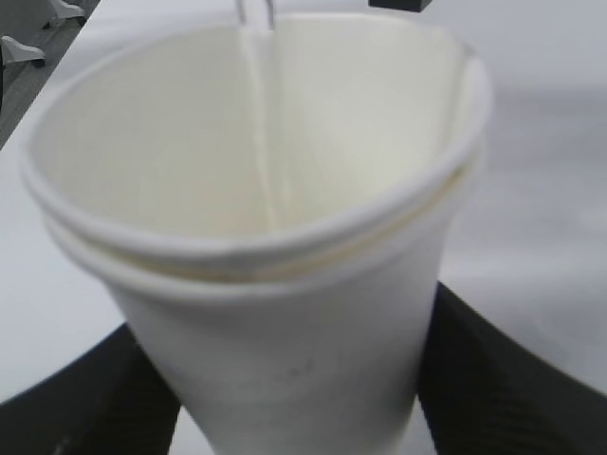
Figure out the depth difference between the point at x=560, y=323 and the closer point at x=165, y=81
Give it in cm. 7.9 centimetres
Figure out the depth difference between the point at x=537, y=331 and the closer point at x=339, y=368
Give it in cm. 10.3 centimetres
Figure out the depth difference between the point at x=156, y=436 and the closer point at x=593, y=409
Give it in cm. 2.6 centimetres
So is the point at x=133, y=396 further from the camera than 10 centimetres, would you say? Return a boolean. false
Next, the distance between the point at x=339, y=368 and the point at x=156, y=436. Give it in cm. 4.4 centimetres
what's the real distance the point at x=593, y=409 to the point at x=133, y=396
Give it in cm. 7.1 centimetres
